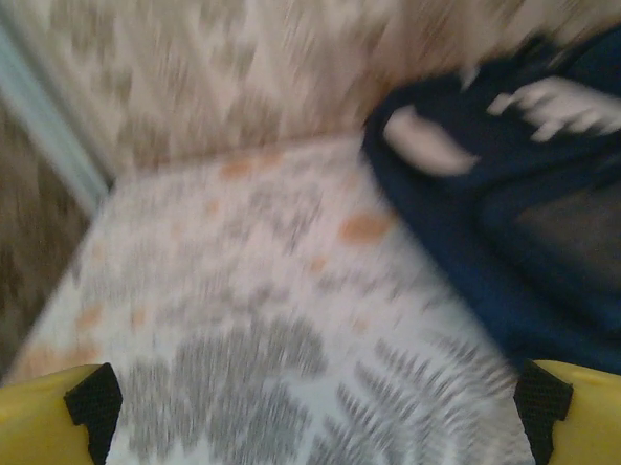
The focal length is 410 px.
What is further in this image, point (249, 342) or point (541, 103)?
point (541, 103)

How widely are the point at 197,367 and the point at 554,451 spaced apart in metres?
0.237

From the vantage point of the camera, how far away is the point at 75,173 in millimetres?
483

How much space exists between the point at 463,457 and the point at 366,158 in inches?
8.84

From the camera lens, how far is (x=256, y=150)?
0.481 m

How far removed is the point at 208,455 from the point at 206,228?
206 mm

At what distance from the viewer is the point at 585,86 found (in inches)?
13.82

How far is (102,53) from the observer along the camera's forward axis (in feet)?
1.407

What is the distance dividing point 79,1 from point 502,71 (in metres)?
0.428

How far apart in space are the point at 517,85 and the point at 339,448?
0.354m

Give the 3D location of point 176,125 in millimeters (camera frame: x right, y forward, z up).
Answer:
(-161, 487, 128)

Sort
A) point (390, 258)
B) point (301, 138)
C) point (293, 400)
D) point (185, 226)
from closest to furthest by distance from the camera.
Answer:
point (293, 400) < point (390, 258) < point (185, 226) < point (301, 138)

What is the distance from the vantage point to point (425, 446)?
213mm

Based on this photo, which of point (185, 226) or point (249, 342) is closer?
point (249, 342)

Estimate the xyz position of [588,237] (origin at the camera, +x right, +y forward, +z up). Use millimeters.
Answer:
(154, 225, -3)

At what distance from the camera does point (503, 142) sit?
31.4 cm

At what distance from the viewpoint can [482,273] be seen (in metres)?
0.223

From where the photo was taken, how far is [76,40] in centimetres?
41.9

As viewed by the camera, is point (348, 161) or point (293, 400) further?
point (348, 161)

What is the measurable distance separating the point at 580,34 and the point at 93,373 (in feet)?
1.744

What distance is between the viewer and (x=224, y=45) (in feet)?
1.403

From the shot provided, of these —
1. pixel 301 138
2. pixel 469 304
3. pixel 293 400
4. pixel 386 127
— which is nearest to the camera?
pixel 469 304

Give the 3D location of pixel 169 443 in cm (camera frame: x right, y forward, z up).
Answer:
(-8.4, 24.0, -12.6)
